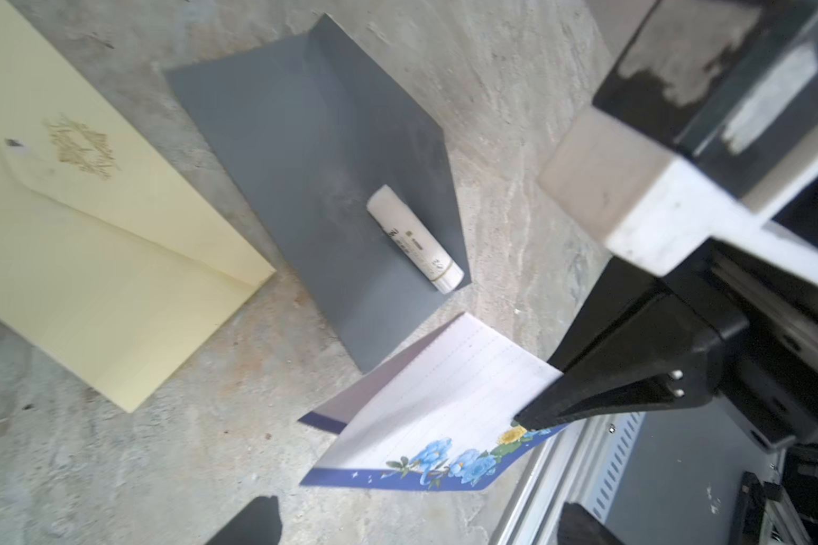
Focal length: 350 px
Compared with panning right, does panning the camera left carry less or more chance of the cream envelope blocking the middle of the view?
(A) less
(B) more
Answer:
B
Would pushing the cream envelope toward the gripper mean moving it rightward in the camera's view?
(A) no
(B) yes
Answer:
B
